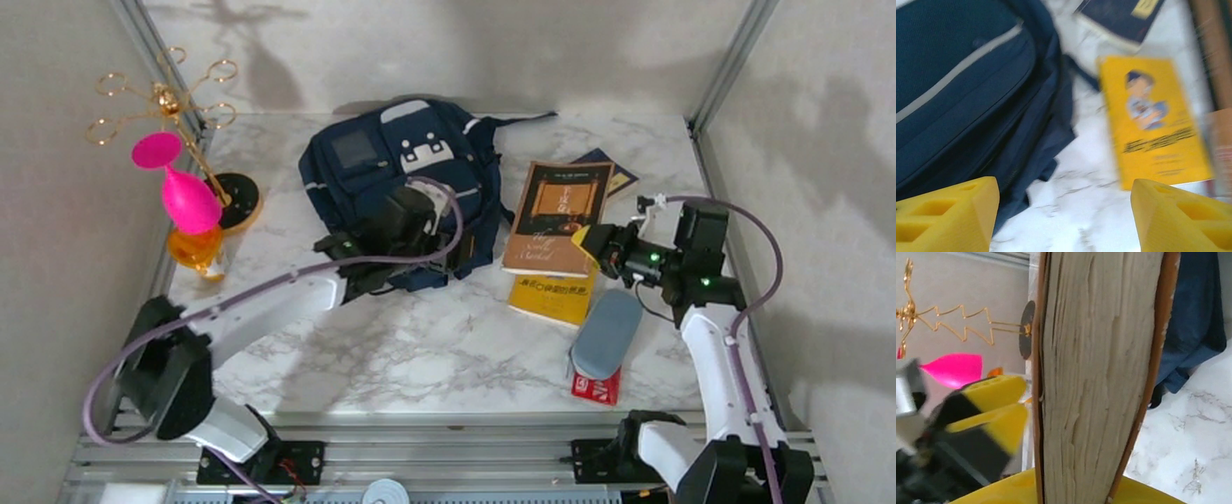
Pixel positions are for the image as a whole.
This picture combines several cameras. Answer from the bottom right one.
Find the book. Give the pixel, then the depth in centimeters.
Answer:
(1102,354), 5.5 centimeters

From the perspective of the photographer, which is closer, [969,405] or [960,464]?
[960,464]

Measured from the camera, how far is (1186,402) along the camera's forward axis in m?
0.34

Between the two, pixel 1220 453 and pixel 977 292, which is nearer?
pixel 1220 453

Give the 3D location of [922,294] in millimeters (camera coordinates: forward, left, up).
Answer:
(834, 379, 223)

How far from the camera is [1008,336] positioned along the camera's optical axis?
921 millimetres

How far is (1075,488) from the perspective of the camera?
62 mm

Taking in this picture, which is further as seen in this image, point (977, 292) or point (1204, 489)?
point (977, 292)

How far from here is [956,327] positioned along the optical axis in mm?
861

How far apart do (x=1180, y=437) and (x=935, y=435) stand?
25.0cm

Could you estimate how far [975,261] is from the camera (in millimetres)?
909

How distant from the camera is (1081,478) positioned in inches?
2.41

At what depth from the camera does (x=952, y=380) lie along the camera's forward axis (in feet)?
2.21

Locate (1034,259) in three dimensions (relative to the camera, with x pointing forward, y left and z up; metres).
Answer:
(0.859, 0.081, 0.329)

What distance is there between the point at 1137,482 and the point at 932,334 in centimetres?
84.9

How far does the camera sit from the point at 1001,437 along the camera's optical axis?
0.25 metres

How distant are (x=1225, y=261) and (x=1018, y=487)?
1.035 feet

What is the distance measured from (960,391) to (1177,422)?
237 mm
